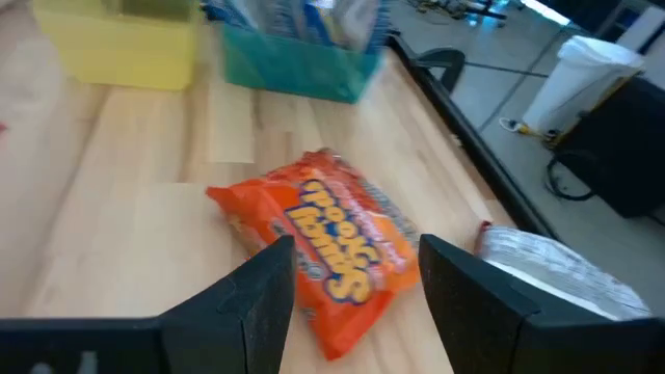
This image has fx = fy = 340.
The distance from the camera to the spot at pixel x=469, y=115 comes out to 230.2 cm.
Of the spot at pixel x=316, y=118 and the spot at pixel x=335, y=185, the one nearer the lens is the spot at pixel x=335, y=185.
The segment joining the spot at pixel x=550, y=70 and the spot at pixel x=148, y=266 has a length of 410.5 cm.
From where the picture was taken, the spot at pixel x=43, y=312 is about 18.6 cm away.
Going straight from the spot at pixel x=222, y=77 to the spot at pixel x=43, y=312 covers 29.1 cm.
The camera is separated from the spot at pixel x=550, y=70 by 336.0 cm.
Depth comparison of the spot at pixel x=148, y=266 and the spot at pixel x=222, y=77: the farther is the spot at pixel x=222, y=77.
